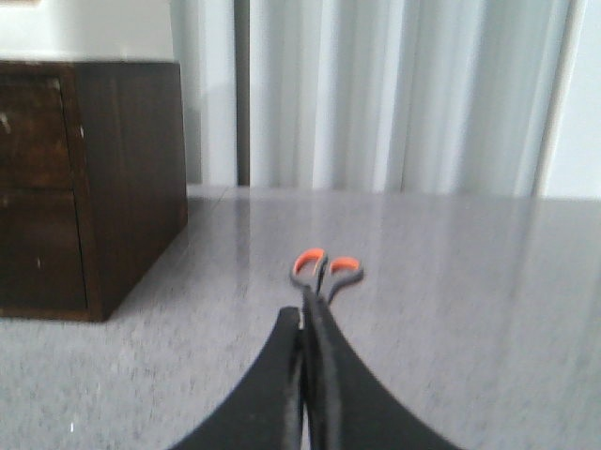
Is the drawer seen at (34,152) lost if only the left half of the frame is kept? no
Poking the drawer seen at (34,152) so it moves toward the image's vertical centre line: left or right side? left
